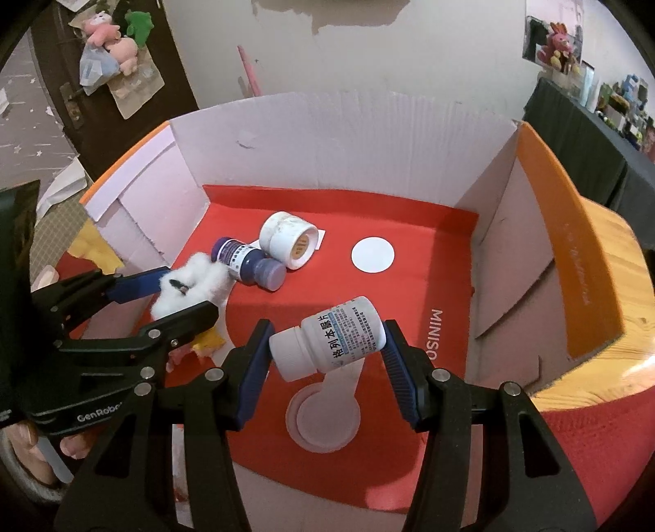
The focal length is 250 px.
[request] How far is pixel [520, 331] away from the white pill bottle at [328, 340] (millimetres)? Answer in a sentence.
[reply] That's roughly 90 mm.
[request] The white pill bottle at [328, 340]: less than 42 mm from camera?
[reply] no
[request] Tell me: pixel [290, 308] or pixel [493, 363], which is nearer the camera? Tell me briefly.
[reply] Pixel [493, 363], I think.
